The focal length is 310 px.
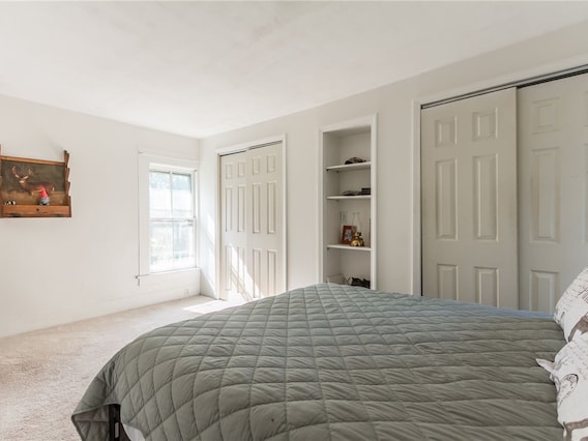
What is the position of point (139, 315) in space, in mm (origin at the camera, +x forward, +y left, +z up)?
(3893, 1951, -1192)

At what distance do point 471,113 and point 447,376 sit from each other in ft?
7.21

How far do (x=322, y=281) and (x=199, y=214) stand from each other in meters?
2.47

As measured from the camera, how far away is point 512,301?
2.34 meters

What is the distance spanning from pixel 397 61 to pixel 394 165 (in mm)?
865

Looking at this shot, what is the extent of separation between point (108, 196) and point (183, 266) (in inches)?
60.0

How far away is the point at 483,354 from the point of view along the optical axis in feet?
4.02

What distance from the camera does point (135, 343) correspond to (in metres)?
1.40

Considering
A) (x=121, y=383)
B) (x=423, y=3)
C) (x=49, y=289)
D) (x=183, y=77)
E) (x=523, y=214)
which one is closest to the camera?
(x=121, y=383)

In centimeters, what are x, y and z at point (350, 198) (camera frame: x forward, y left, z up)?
(330, -59, 24)

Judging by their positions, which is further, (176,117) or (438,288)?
(176,117)

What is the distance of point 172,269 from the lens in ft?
15.4

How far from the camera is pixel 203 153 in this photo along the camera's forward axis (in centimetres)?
487

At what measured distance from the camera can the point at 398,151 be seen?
2892mm

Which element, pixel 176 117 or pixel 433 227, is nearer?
pixel 433 227

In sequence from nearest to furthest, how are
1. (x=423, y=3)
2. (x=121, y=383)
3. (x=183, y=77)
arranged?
1. (x=121, y=383)
2. (x=423, y=3)
3. (x=183, y=77)

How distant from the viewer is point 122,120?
397cm

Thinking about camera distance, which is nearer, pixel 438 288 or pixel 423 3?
pixel 423 3

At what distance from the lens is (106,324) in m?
3.55

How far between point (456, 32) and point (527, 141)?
37.0 inches

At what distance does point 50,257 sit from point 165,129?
7.07 ft

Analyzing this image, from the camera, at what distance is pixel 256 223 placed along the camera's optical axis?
422cm

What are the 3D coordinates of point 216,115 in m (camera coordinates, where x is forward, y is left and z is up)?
(3.79, 0.94, 1.28)
